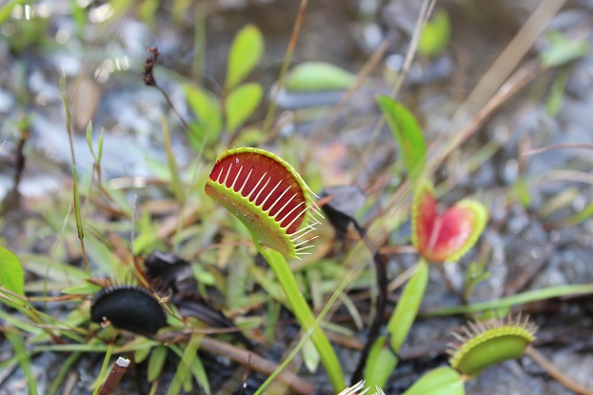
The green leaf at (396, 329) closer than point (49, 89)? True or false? true
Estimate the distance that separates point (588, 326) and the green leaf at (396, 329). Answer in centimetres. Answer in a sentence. The direct distance between point (588, 326) and the green leaf at (396, 329) works out to 6.3 cm.
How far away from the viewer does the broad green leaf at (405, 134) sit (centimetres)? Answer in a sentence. From the lens, the broad green leaf at (405, 134) is about 23.9 cm away.
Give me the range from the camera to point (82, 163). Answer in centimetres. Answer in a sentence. By my estimate, point (82, 163) is 28.8 cm from the camera.
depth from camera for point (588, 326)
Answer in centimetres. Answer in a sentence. The camera's distance to point (588, 326) comes out to 25.7 cm.
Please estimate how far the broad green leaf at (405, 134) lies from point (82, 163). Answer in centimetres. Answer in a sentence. The segment joining the broad green leaf at (405, 134) and point (82, 163) has a length of 11.0 cm.
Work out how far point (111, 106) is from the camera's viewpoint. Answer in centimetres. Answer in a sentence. The camera's distance to point (111, 106) comes out to 31.7 cm.
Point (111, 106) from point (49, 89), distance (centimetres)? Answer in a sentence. Point (49, 89) lies at a distance from point (111, 106) of about 2.2 cm.
